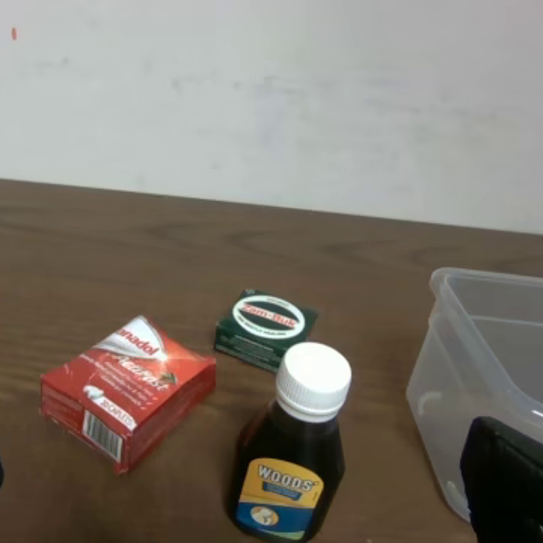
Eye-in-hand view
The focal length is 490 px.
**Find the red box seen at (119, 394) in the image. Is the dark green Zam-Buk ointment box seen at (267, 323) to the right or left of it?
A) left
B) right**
B

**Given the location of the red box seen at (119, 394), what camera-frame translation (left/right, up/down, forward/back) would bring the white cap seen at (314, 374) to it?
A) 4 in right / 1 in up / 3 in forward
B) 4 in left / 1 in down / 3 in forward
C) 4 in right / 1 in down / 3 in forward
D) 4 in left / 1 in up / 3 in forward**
B

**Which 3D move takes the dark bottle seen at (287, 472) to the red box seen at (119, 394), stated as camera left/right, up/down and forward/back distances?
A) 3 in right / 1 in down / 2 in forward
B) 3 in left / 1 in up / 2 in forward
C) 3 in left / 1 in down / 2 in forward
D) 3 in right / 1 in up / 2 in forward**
B

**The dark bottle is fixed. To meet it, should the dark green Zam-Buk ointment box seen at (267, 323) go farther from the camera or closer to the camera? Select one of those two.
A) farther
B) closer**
B

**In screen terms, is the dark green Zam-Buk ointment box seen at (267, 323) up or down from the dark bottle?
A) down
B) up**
B

